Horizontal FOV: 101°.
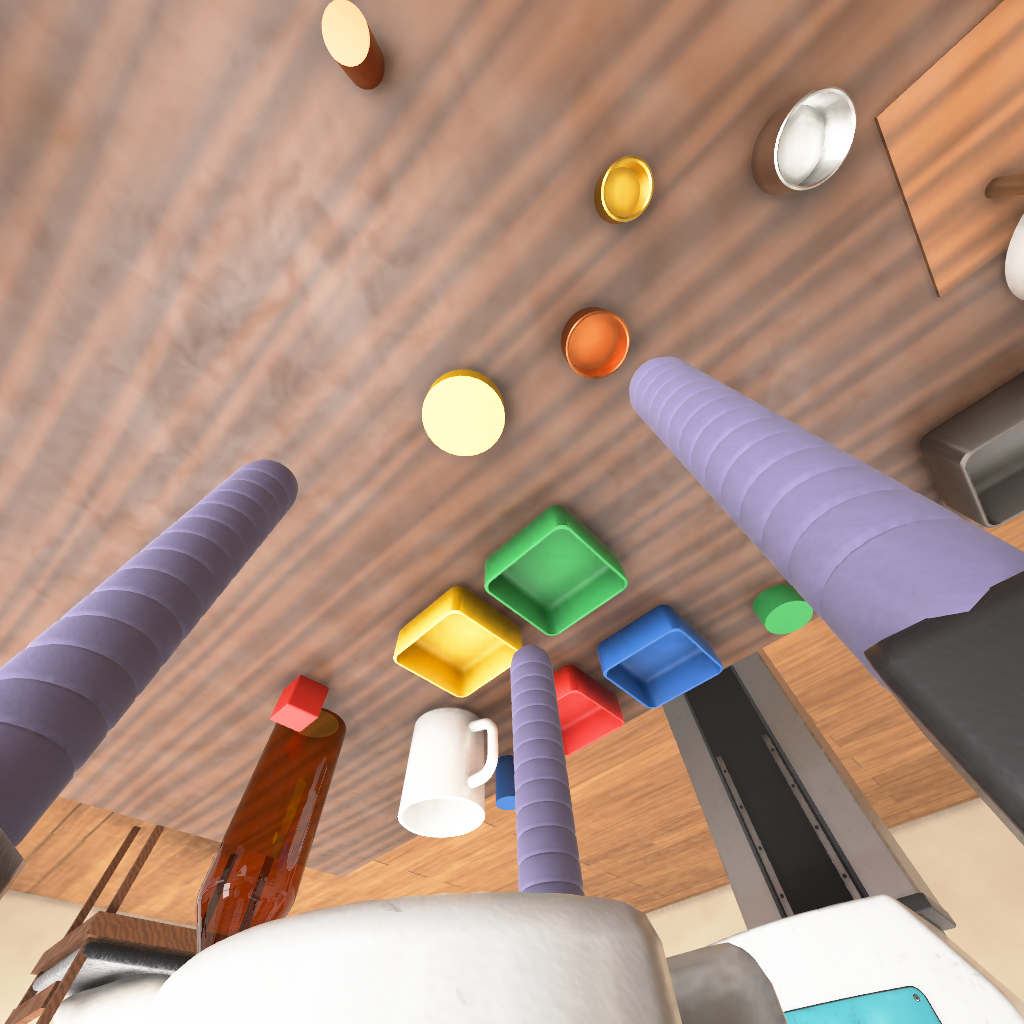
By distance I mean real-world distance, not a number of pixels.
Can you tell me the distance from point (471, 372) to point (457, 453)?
5.6 cm

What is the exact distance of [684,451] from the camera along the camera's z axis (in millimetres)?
79

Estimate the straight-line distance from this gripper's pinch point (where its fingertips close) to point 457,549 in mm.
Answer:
226

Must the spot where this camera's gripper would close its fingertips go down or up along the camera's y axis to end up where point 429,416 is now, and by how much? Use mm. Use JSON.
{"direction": "up", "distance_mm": 68}

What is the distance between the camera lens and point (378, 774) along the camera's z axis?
545mm

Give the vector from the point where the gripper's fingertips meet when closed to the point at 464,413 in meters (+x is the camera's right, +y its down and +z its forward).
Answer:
(-0.024, -0.070, 0.140)

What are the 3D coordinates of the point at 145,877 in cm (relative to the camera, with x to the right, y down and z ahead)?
(-211.5, 210.9, 240.3)

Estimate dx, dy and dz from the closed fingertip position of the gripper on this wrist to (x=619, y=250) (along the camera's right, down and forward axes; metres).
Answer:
(0.073, -0.161, 0.111)

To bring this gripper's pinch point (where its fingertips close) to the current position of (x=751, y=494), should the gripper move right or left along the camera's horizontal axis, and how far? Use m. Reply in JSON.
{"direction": "right", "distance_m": 0.042}

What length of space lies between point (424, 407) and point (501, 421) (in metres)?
0.052

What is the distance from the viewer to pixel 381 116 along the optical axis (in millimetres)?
216

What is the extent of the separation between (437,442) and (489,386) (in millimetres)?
53

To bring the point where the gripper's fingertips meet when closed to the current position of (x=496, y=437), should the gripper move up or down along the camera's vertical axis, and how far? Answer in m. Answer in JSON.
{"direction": "up", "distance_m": 0.055}

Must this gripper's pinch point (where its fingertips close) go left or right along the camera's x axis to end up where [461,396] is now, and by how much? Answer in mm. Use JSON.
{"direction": "left", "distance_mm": 25}

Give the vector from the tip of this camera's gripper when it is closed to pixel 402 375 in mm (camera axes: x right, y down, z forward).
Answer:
(-66, -96, 143)

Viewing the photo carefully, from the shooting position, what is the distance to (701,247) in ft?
0.828

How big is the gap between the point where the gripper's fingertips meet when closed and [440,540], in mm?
223

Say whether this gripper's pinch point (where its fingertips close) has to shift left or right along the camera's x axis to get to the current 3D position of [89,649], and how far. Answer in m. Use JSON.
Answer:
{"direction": "left", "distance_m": 0.057}

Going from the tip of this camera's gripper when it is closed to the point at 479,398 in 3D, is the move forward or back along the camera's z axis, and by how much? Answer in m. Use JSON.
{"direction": "forward", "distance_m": 0.135}

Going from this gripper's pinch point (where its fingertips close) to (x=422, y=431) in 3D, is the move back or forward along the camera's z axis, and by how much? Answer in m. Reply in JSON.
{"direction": "forward", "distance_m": 0.164}
